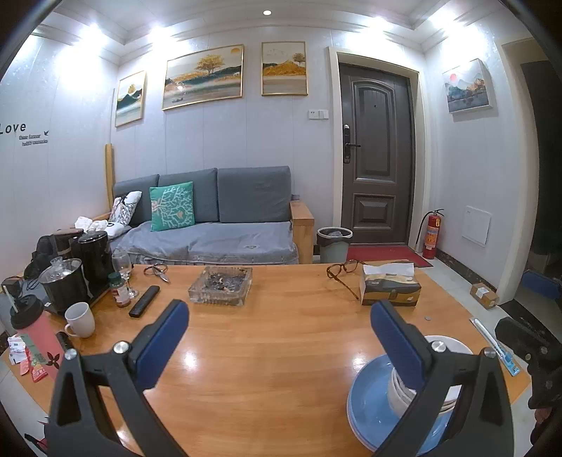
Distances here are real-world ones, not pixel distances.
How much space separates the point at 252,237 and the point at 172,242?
538 millimetres

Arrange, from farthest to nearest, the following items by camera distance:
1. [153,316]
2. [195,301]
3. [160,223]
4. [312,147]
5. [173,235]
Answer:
1. [312,147]
2. [160,223]
3. [173,235]
4. [195,301]
5. [153,316]

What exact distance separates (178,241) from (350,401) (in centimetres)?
135.4

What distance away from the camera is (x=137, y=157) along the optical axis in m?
1.70

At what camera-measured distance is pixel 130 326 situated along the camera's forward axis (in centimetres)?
39.7

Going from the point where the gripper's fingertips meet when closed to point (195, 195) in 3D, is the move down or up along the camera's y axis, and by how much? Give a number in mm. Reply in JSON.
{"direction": "up", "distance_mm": 389}

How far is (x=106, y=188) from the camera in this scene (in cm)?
170.8

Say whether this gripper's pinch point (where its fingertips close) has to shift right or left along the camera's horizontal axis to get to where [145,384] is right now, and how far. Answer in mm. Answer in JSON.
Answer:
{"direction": "left", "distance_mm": 55}

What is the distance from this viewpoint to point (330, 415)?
23.2cm

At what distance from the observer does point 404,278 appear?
1.598 feet

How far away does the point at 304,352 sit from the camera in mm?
371

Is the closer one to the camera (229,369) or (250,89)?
(229,369)

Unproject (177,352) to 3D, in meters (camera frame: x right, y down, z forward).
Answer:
(-0.207, 0.230, 0.352)

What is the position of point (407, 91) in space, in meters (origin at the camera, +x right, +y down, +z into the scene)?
(1.415, -1.618, 1.663)

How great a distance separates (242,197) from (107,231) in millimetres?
1176

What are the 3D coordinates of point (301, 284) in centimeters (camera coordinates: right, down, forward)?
(6.2, 13.8, 62.2)

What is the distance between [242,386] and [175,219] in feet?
5.21

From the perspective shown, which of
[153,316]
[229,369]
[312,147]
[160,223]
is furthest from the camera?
[312,147]

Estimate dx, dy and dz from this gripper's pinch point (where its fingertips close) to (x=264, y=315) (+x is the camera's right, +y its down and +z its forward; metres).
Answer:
(-0.037, 0.150, 0.354)

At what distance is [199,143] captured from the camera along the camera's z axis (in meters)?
1.69

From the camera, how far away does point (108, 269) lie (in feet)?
1.71

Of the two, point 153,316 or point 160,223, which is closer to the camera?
point 153,316

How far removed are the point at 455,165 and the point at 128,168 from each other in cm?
319.9

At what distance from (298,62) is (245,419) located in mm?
2206

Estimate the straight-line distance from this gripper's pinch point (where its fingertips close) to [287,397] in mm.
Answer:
260

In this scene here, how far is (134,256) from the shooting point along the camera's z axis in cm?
118.6
